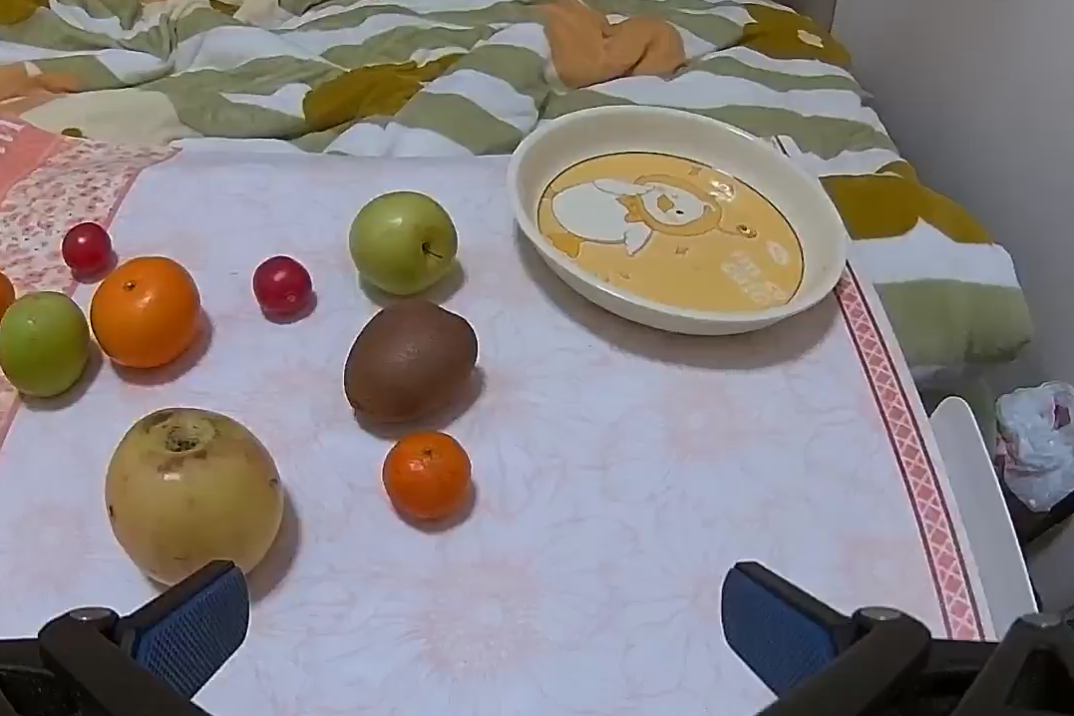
Prompt: Give me the depth of the white plastic bag located at (1047, 424).
A) 52.4 in
B) 26.8 in
Response: B)

Prompt: Before I pick it up, is the kiwi wider than 1 in?
A) No
B) Yes
Response: B)

Prompt: The kiwi — depth?
A) 12.7 in
B) 37.3 in
C) 21.8 in
D) 64.0 in
Response: A)

